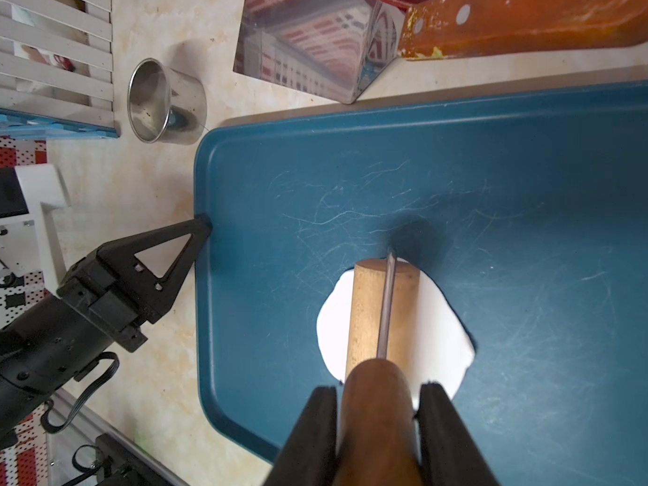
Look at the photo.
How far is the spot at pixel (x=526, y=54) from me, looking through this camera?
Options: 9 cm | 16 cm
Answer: 16 cm
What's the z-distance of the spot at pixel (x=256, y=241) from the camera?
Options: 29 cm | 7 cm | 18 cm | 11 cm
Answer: 29 cm
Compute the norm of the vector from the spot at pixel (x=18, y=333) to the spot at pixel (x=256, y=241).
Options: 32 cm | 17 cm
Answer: 17 cm
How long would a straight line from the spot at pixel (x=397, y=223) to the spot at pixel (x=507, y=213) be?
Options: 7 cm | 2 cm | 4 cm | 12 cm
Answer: 7 cm
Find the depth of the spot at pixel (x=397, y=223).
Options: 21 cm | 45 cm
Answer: 21 cm
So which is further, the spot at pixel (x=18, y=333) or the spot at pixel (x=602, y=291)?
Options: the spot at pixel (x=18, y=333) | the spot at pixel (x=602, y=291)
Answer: the spot at pixel (x=18, y=333)
